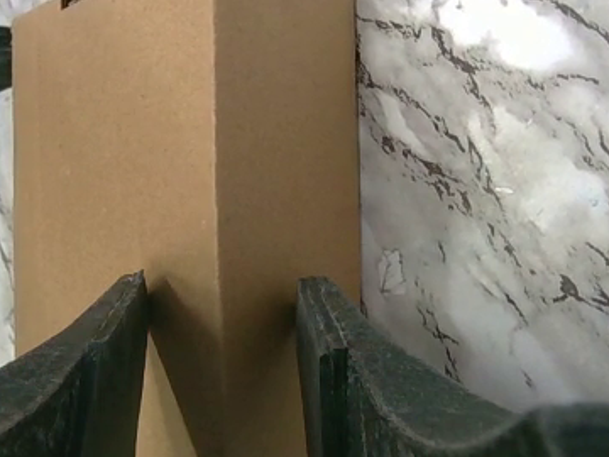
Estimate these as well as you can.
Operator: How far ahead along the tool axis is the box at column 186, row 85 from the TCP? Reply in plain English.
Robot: For the fingertips to be even with the box at column 186, row 85, the arm must advance 0.028 m.
